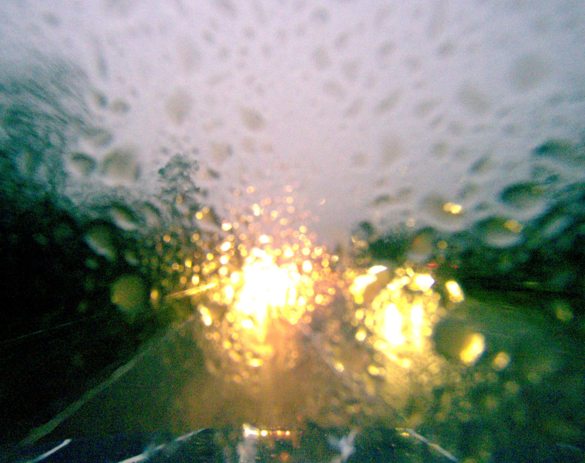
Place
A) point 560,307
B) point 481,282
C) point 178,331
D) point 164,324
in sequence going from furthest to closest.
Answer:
point 481,282 → point 560,307 → point 164,324 → point 178,331

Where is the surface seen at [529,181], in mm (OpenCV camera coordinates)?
(36798, -7474, 56329)

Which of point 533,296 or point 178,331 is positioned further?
point 533,296

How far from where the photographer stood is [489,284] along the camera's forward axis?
14362 mm

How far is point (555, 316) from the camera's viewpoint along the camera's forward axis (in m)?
10.3

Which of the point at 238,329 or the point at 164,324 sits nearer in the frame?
the point at 238,329

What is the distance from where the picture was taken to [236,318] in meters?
10.1

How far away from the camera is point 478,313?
1117cm

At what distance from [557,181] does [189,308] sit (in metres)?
62.7

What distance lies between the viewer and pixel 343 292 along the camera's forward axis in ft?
66.0

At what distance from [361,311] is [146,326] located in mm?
7676

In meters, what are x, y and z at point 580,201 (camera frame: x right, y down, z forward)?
(36.62, -3.34, 46.45)

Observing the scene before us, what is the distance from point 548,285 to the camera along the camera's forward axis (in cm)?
1263

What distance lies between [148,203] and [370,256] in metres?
59.4

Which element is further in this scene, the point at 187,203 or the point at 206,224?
the point at 206,224

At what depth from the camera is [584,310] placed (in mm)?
10013

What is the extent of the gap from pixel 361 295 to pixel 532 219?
51.3m

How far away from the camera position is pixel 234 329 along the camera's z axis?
26.9ft

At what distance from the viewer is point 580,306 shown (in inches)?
401

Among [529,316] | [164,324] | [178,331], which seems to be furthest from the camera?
[529,316]

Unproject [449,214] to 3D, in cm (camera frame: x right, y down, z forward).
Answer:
(118, -11, 262)

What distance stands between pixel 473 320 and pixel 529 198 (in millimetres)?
55878

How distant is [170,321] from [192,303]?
565cm
